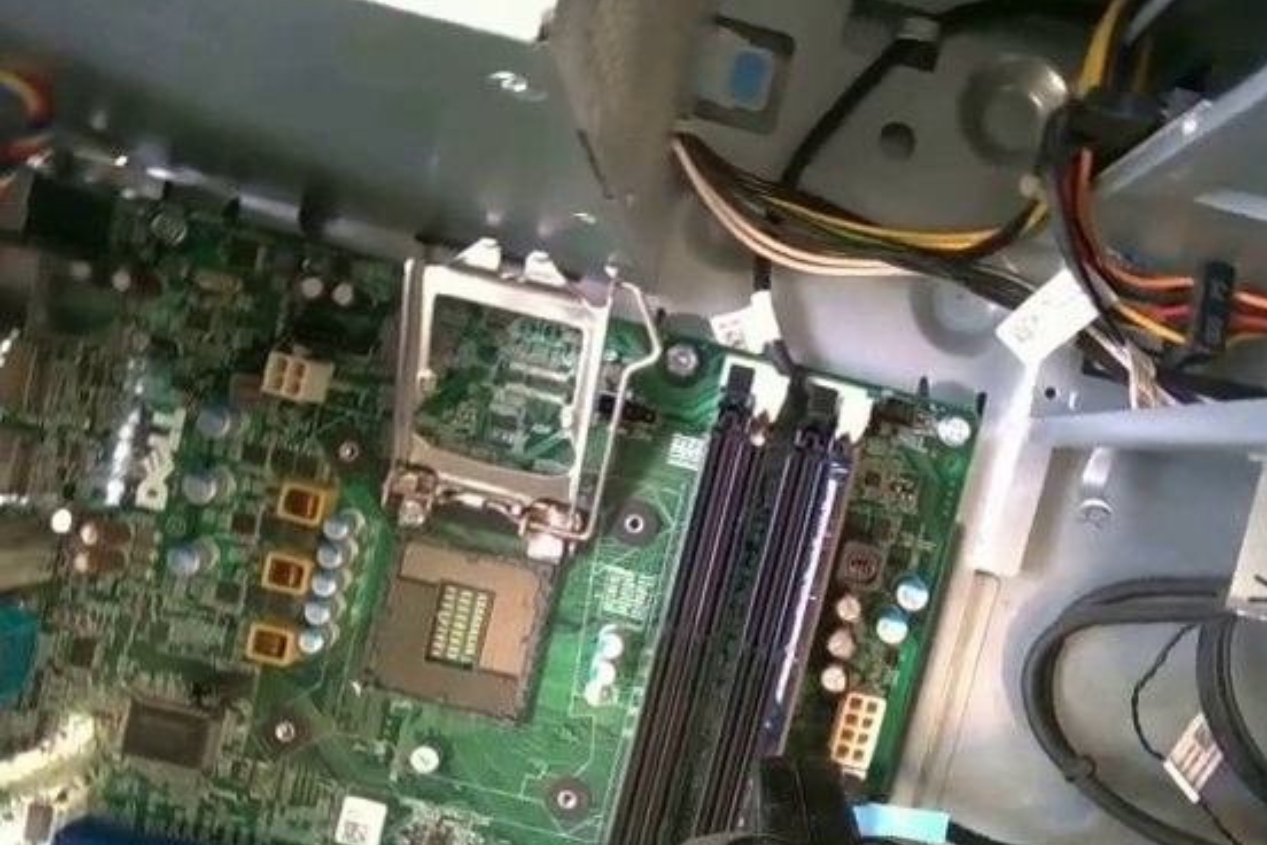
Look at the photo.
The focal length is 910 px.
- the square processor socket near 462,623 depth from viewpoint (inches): 9.2
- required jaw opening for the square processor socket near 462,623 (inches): 1.6
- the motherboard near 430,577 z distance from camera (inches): 9.1
